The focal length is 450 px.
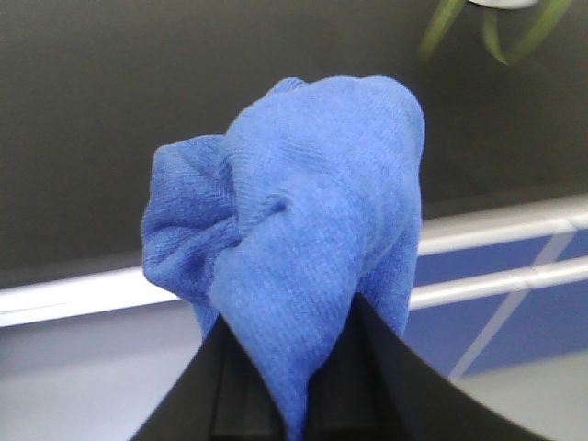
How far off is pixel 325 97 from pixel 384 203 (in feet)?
0.106

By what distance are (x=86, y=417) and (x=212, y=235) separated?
117.5cm

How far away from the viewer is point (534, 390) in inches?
43.30

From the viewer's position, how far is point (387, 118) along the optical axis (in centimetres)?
11.9

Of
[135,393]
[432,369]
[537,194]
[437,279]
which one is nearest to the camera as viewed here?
[432,369]

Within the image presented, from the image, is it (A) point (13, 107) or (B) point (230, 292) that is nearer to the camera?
(B) point (230, 292)

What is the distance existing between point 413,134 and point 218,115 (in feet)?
1.473

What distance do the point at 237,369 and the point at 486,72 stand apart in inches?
24.15

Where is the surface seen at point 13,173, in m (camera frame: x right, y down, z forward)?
(-0.300, -0.034, 0.489)

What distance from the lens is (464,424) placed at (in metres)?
0.063

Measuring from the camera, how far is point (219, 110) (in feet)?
1.819

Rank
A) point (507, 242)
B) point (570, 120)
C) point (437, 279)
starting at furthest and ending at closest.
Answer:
point (437, 279), point (507, 242), point (570, 120)

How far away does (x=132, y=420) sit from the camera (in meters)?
1.070

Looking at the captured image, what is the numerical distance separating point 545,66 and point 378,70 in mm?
221

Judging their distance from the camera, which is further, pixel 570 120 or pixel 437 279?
pixel 437 279

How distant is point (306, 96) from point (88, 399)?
1.208 meters

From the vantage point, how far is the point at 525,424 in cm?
107.2

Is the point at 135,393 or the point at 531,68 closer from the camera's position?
the point at 531,68

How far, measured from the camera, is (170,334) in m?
1.203

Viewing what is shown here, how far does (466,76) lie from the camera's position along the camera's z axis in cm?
59.2

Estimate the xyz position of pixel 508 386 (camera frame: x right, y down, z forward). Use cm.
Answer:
(52.1, 44.1, 110.8)

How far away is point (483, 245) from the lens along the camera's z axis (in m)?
0.590

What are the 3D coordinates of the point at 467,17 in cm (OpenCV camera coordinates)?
(25.9, -27.9, 68.2)
